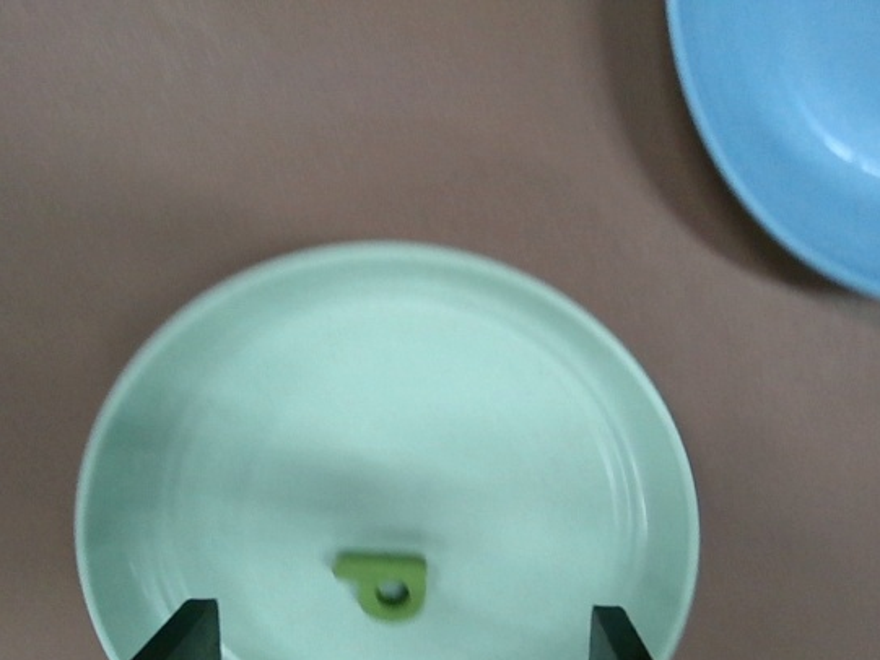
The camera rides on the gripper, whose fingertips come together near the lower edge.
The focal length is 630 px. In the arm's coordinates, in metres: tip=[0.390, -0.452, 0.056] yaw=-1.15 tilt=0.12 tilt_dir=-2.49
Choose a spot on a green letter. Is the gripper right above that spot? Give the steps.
Green letter: at (384, 582)
Spot straight below the gripper: (411, 544)
Error right in the image ≈ -0.010 m
Error up in the image ≈ -0.014 m
Image right, in the arm's axes = (cos(yaw), sin(yaw)) = (cos(-1.15), sin(-1.15)) = (0.408, -0.913)
Image up, in the arm's axes = (-sin(yaw), cos(yaw)) = (0.913, 0.408)
Move = error right · image right + error up · image up = -0.010 · (0.408, -0.913) + (-0.014) · (0.913, 0.408) = (-0.017, 0.003) m
New position = tip + move = (0.390, -0.452) + (-0.017, 0.003) = (0.373, -0.449) m
Length of the move = √((-0.017)² + 0.003²) = 0.017 m
Lined up (within 0.02 m)? 0.017 < 0.02, so yes
